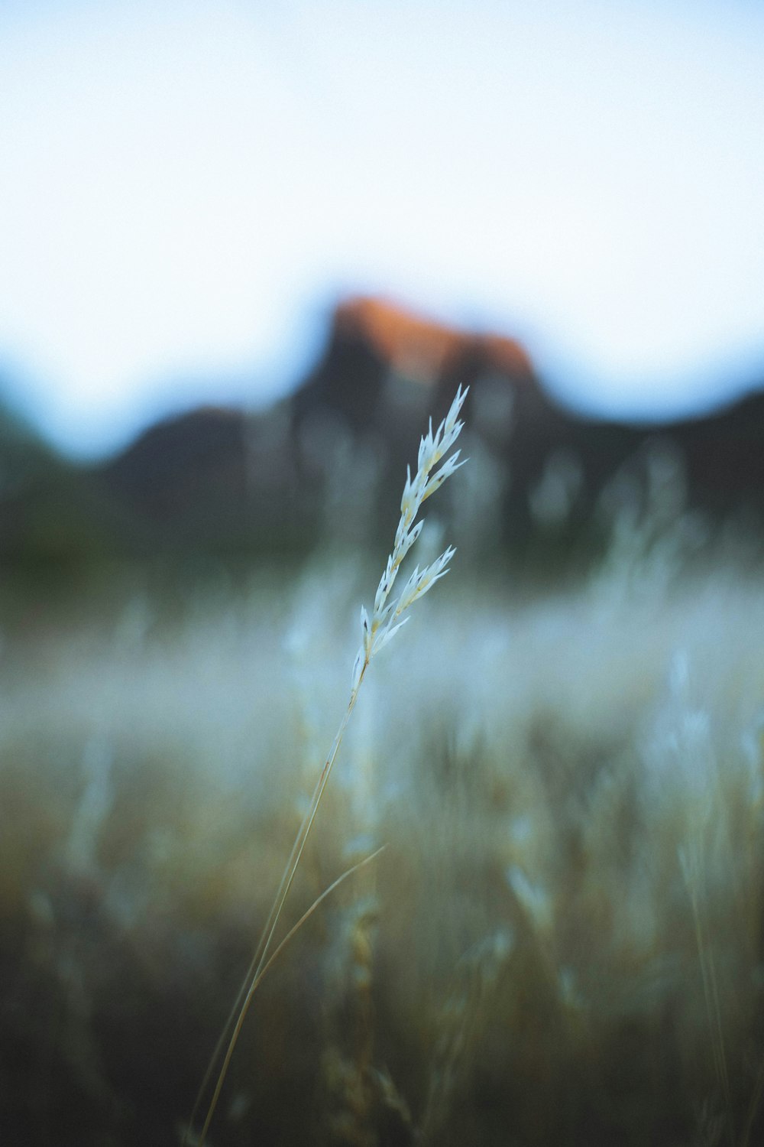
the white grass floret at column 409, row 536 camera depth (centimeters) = 23.7
